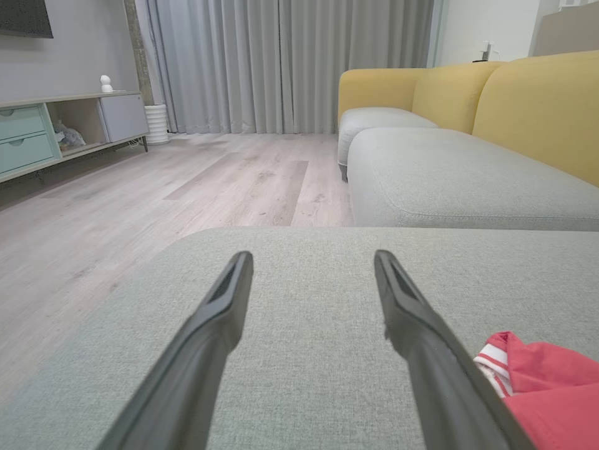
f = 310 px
real distance the point at (x=118, y=348) to the point at (x=362, y=354): 0.206 m
depth order the point at (x=247, y=96) vs the point at (x=362, y=354) - farther: The point at (x=247, y=96)
camera depth of the point at (x=118, y=348): 0.259 m
measured distance the point at (x=489, y=339) to the point at (x=578, y=125): 0.977 m
